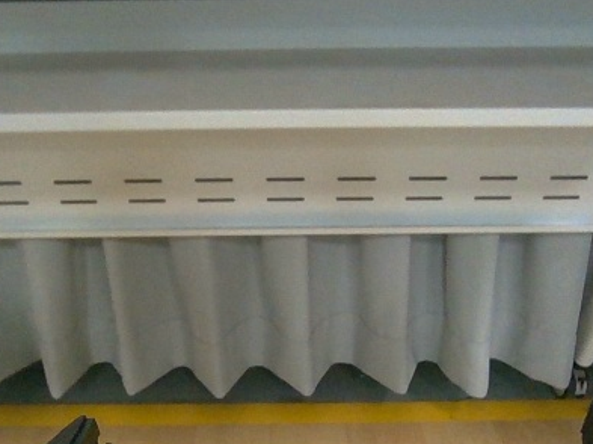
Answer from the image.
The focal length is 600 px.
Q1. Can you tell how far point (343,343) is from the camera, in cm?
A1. About 95.2 centimetres from the camera.

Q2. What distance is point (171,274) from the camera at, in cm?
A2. Its depth is about 86.6 centimetres.

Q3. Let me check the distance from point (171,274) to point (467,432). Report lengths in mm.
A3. approx 513 millimetres

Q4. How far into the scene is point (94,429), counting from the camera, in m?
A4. Roughly 0.092 metres from the viewpoint.

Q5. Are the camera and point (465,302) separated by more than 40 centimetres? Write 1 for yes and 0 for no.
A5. 1

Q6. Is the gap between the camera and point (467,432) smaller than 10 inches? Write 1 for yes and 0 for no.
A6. 0

